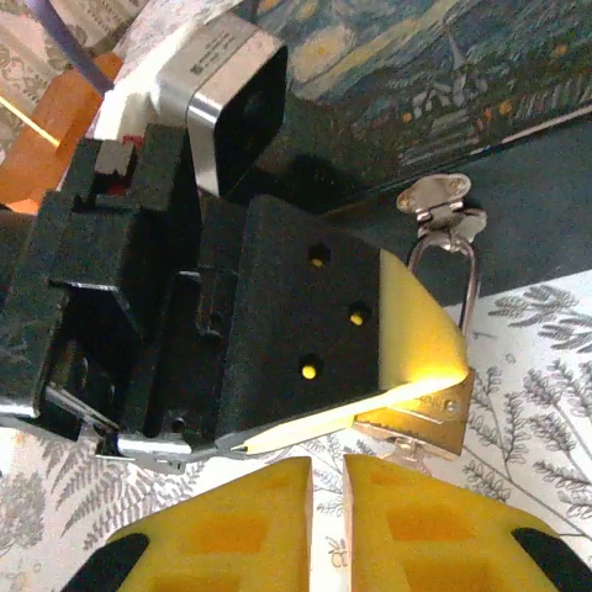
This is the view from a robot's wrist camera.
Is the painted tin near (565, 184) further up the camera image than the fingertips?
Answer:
Yes.
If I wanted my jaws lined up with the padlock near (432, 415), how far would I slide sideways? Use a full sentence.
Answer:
In the left-right direction, the padlock near (432, 415) is displaced from the claw by 28 millimeters to the right.
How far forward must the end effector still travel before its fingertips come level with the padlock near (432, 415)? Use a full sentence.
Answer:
Projected onto the approach axis, the distance from the fingertips to the padlock near (432, 415) comes to 32 millimeters.
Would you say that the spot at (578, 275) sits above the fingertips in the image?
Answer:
Yes.
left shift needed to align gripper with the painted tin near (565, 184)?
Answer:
No
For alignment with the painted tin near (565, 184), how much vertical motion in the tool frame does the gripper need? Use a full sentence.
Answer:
The up/down offset of the painted tin near (565, 184) from the tool axis, in the gripper frame, is 40 millimeters up.
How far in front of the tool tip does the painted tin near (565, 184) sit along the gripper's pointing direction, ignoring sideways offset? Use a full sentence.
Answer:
Measured along the approach axis, the fingertips are short of the painted tin near (565, 184) by 79 millimeters.
